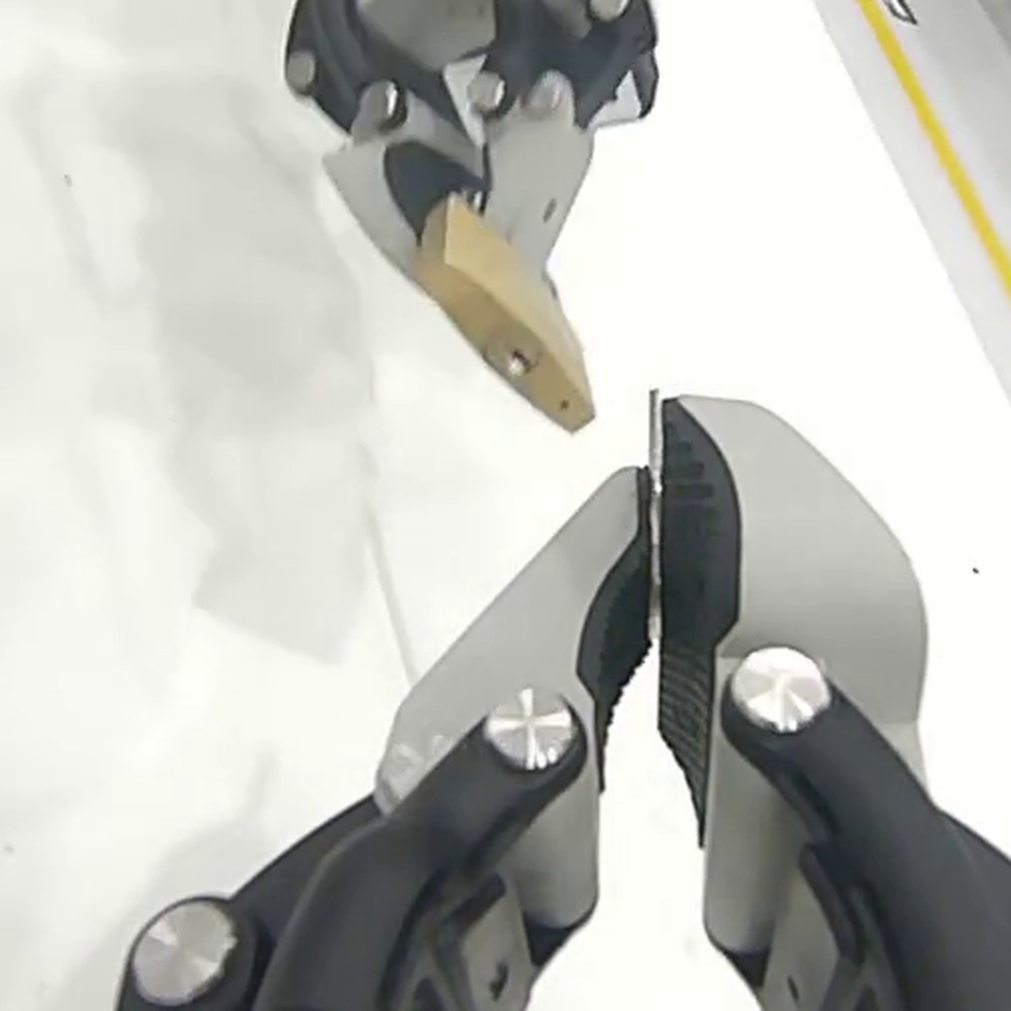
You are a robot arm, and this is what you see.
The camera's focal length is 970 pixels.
how long is the thing, the lock at (509, 314)
[meters] Tell me briefly.

0.052 m.

